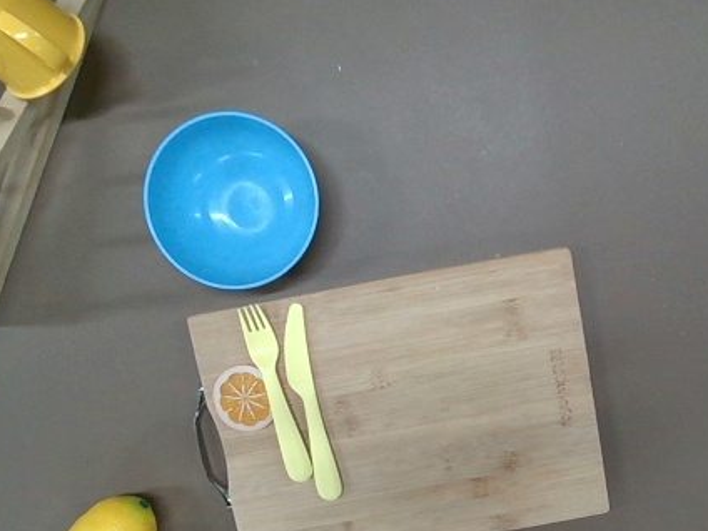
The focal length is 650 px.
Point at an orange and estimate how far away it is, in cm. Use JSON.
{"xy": [241, 399], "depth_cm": 55.4}
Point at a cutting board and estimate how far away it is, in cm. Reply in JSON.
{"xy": [453, 378], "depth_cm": 55.4}
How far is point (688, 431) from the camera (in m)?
0.576
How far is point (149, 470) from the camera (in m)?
0.578
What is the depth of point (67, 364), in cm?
56.5
